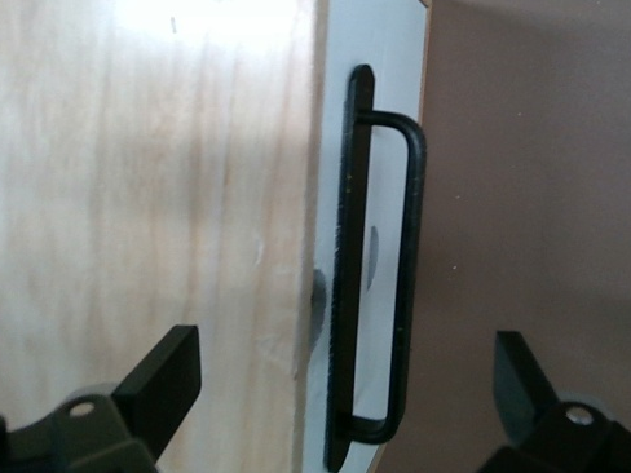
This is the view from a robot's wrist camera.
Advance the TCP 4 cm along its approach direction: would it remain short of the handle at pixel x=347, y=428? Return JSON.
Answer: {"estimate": true}
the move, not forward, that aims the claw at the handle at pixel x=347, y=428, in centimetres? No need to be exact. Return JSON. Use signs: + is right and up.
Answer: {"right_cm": -1, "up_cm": -7}
